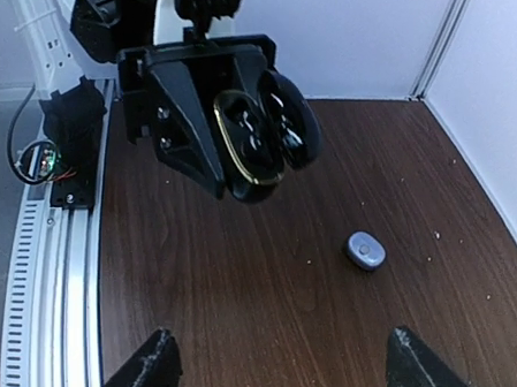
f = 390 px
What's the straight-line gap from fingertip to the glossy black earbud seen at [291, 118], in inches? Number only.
4.2
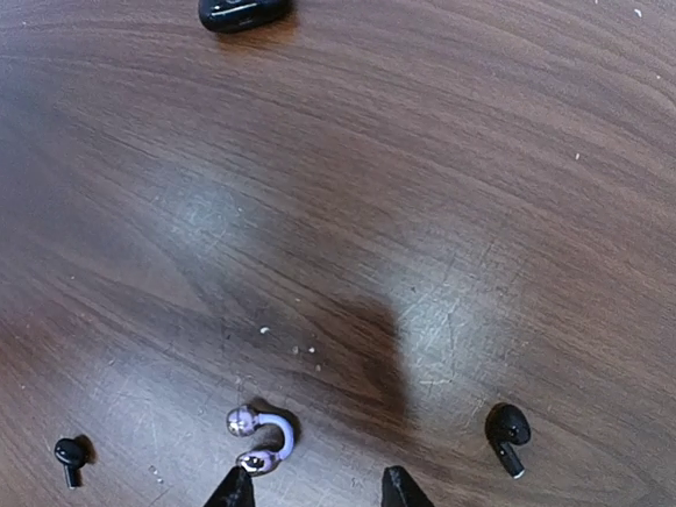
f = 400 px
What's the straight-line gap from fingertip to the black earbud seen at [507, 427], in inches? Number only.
3.2
